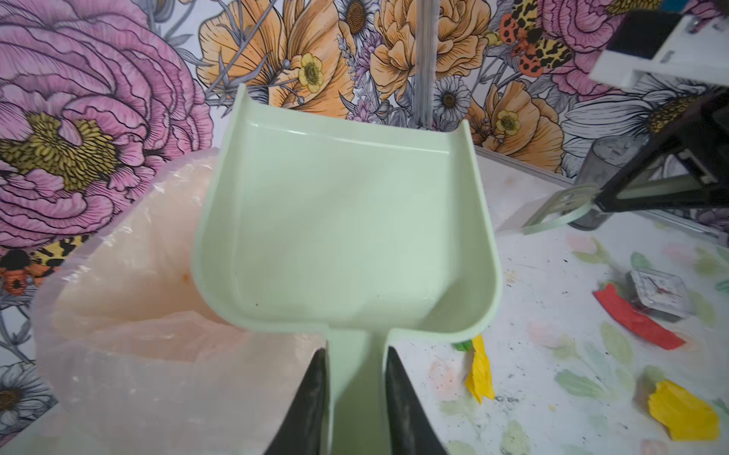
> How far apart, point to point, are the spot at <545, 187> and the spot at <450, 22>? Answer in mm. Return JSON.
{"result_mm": 416}
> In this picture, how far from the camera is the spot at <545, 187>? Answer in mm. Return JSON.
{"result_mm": 541}
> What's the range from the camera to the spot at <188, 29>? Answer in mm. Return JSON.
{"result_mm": 350}
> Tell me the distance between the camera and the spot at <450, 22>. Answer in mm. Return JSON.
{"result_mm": 601}
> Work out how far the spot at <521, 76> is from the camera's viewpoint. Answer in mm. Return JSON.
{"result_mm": 565}
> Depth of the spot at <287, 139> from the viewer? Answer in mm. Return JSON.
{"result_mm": 157}
